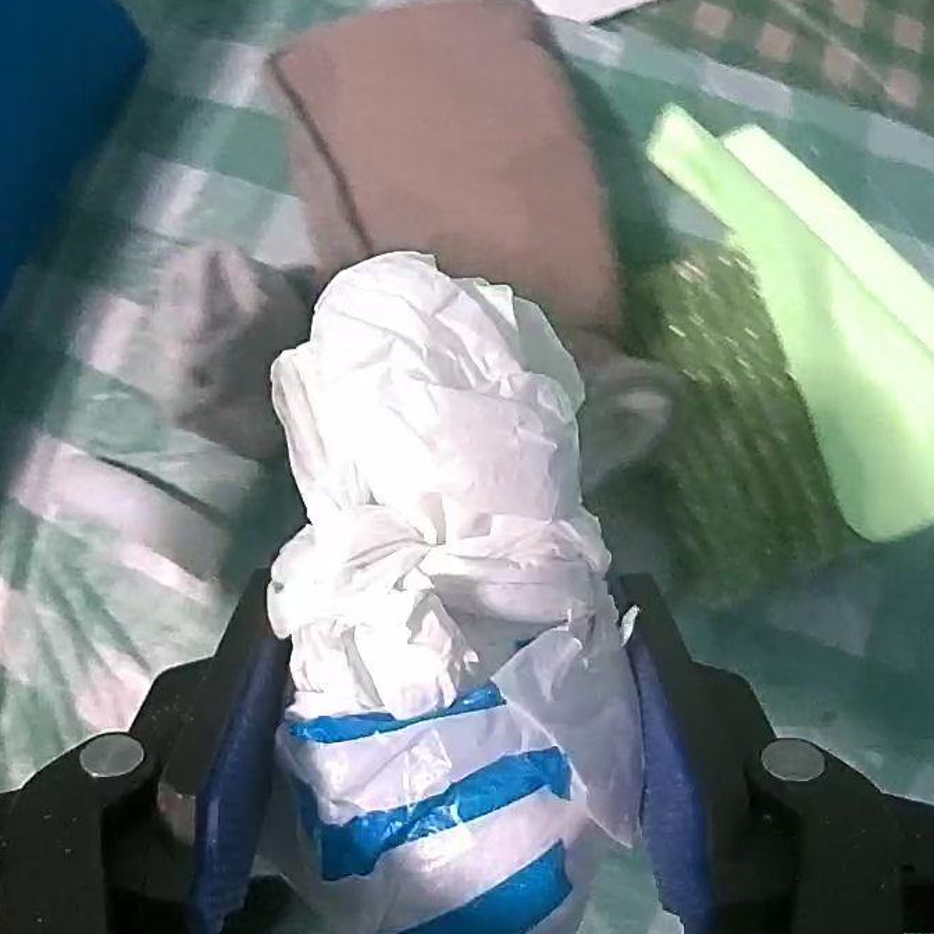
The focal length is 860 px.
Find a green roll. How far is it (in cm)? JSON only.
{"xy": [751, 428], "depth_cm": 24.8}
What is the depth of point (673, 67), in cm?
30.1
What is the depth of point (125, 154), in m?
0.324
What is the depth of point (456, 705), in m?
0.086
